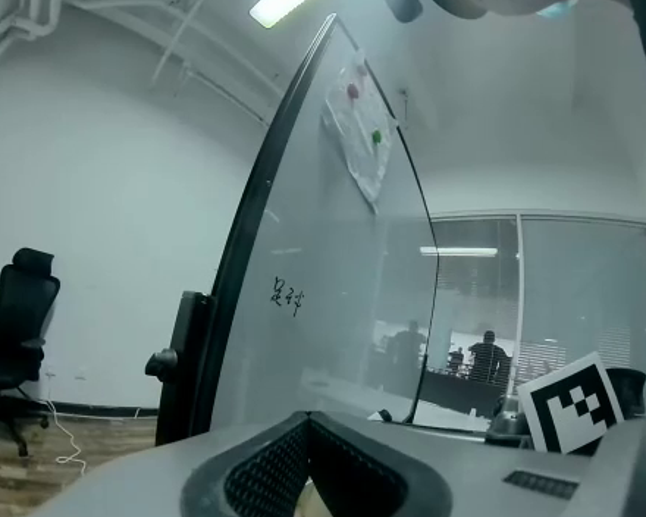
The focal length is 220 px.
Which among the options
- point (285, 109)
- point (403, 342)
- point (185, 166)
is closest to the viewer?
point (285, 109)

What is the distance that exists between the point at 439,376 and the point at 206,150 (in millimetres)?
2897

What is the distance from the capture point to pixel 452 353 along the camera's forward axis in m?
1.49

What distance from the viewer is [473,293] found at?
1584mm

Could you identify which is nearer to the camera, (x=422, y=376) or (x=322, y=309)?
(x=322, y=309)

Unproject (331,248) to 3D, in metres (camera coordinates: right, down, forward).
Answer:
(0.010, -0.013, 0.289)

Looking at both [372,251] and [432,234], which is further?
[432,234]

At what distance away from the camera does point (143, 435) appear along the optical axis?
3.363 feet

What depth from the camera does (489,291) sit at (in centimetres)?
151.5

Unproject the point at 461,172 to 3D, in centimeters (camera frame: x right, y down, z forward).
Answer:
(135.3, -88.7, 201.2)

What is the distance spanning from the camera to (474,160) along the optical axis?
197.2cm

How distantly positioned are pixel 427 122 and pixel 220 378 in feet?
10.03

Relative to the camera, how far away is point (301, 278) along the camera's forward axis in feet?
0.79

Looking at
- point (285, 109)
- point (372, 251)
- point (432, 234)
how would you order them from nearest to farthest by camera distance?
point (285, 109) → point (372, 251) → point (432, 234)

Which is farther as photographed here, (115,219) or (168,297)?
(168,297)

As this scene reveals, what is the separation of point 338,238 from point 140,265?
6.161 feet

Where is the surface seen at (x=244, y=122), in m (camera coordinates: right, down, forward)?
(-0.857, -1.582, 2.336)

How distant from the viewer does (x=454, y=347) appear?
150.2 cm

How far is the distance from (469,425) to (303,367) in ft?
5.93

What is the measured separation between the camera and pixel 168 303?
1610 millimetres

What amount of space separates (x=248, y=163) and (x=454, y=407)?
3009 mm

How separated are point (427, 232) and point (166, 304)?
6.413 feet

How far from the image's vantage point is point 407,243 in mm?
618
